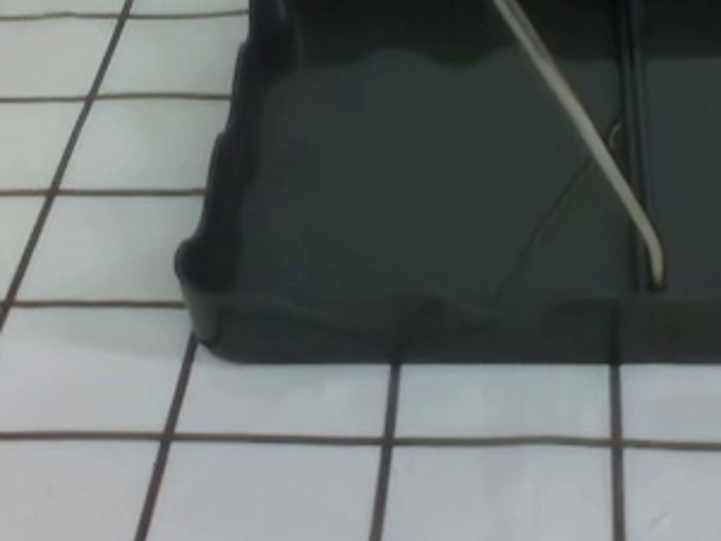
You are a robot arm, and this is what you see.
the depth at the spot at pixel (578, 317)? Answer: 31.6 cm
Depth reading at the spot at pixel (87, 44)? Answer: 43.3 cm
distance from camera to the spot at pixel (307, 142)? Answer: 39.4 cm
camera to the spot at pixel (216, 185) distance pls Answer: 36.0 cm
Estimate the distance that separates the spot at pixel (578, 317) and the spot at pixel (216, 185). Answer: 9.9 cm
what depth is the spot at pixel (549, 374) at Answer: 32.6 cm
